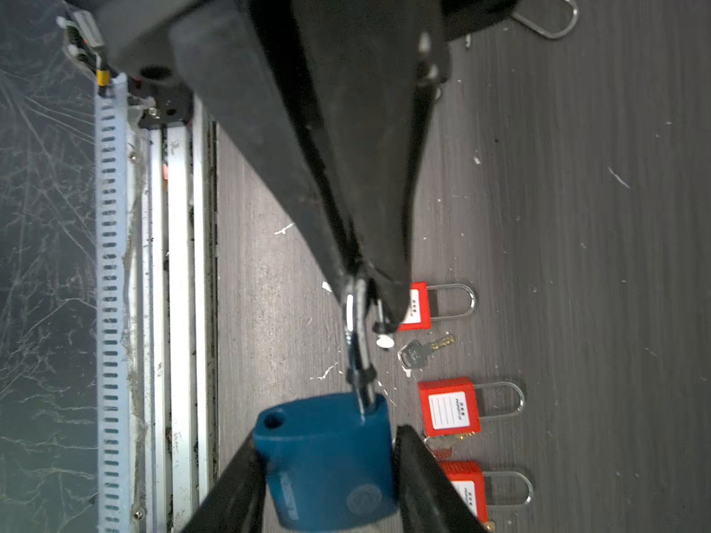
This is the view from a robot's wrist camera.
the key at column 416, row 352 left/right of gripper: right
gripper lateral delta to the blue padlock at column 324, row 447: left: 2 millimeters
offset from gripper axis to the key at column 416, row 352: right: 78 millimeters, down: 103 millimeters
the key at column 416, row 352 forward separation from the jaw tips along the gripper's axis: 153 millimeters
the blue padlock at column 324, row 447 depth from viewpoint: 79 millimeters
